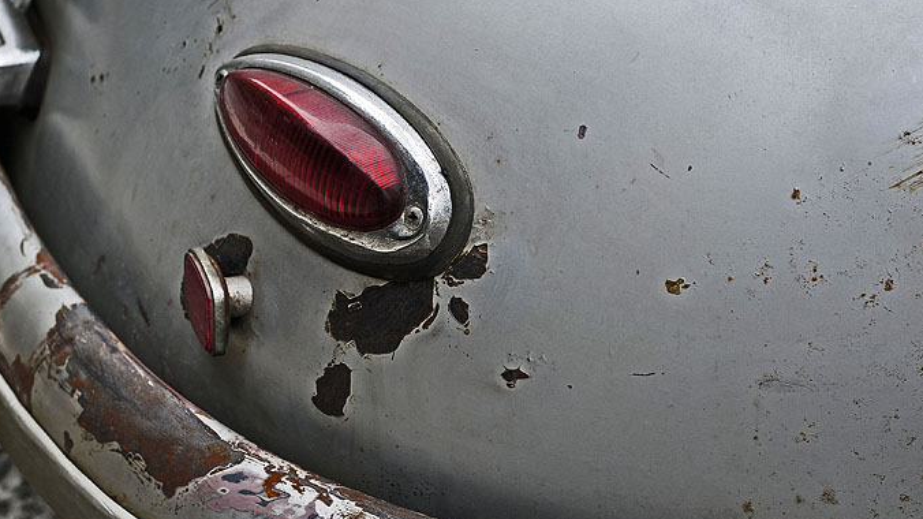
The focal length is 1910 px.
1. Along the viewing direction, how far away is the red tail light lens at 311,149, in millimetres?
880 mm.
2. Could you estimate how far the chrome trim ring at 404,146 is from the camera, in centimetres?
86.4 cm.
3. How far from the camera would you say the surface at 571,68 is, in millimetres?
846 mm.
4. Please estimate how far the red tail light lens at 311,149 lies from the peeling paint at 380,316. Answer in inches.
3.3 in.
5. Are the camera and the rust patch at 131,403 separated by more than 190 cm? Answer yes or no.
No.
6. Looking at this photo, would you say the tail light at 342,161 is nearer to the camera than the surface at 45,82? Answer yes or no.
Yes.
